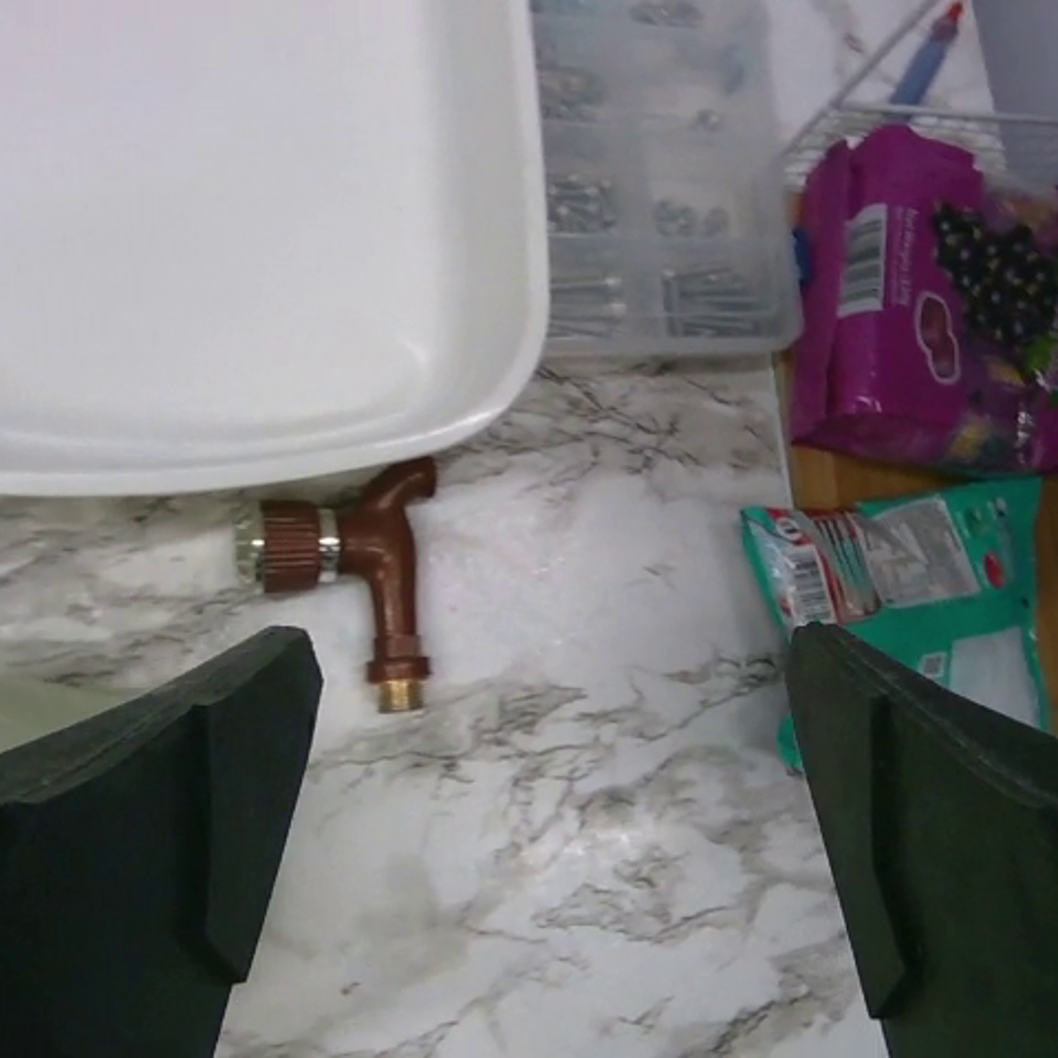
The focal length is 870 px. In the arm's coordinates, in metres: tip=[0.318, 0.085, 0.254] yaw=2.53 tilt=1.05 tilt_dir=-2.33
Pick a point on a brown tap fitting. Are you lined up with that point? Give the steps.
Brown tap fitting: at (296, 545)
Where the gripper would land if lowered straight down: (446, 664)
Gap right in the image ≈ -0.062 m
Gap up in the image ≈ 0.046 m
Image right, in the arm's axes = (cos(yaw), sin(yaw)) = (cos(2.53), sin(2.53)) = (-0.819, 0.574)
Image up, in the arm's axes = (-sin(yaw), cos(yaw)) = (-0.574, -0.819)
Move = gap right * image right + gap up * image up = -0.062 * (-0.819, 0.574) + 0.046 * (-0.574, -0.819) = (0.024, -0.073) m
Target = tip + move = (0.318, 0.085) + (0.024, -0.073) = (0.342, 0.012) m
Distance to move = sqrt(0.024^2 + (-0.073)^2) = 0.077 m
Lined up (within 0.02 m)? 0.077 >= 0.02, so no
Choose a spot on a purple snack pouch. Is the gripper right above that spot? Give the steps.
Purple snack pouch: at (970, 298)
Where the gripper would land if lowered straight down: (446, 664)
Gap right in the image ≈ 0.221 m
Gap up in the image ≈ 0.156 m
Image right, in the arm's axes = (cos(yaw), sin(yaw)) = (cos(2.53), sin(2.53)) = (-0.819, 0.574)
Image up, in the arm's axes = (-sin(yaw), cos(yaw)) = (-0.574, -0.819)
Move = gap right * image right + gap up * image up = 0.221 * (-0.819, 0.574) + 0.156 * (-0.574, -0.819) = (-0.271, -0.001) m
Target = tip + move = (0.318, 0.085) + (-0.271, -0.001) = (0.047, 0.084) m
Distance to move = sqrt((-0.271)^2 + (-0.001)^2) = 0.271 m
Lined up (within 0.02 m)? 0.271 >= 0.02, so no
